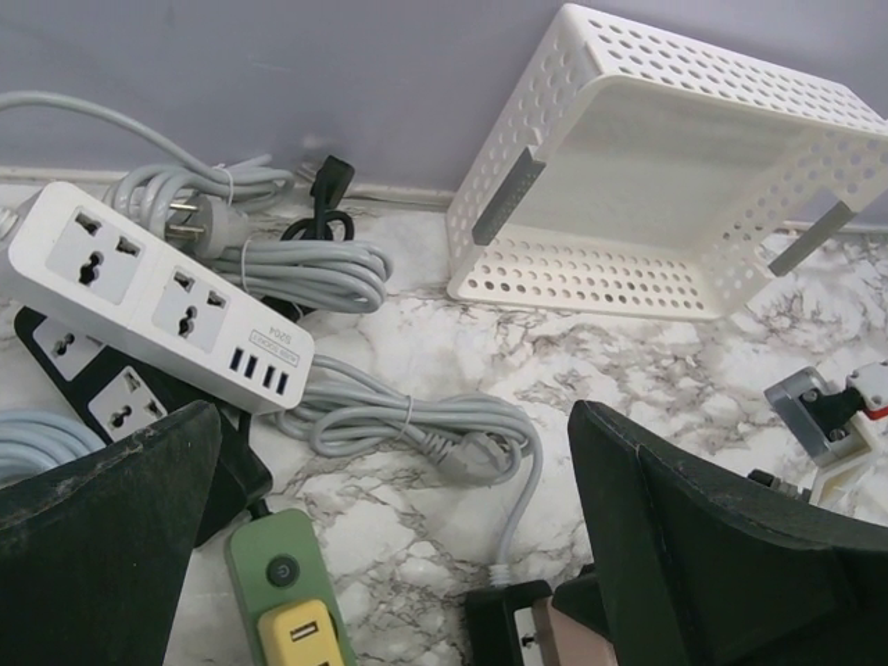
Input: How much more must the gripper move forward for its fingers to be level with the pink plug near (561, 632) in cm?
Output: 0.7
Input: Check whether the pink plug near (561, 632) lies right of the TCP. Reply YES or NO.
Output: YES
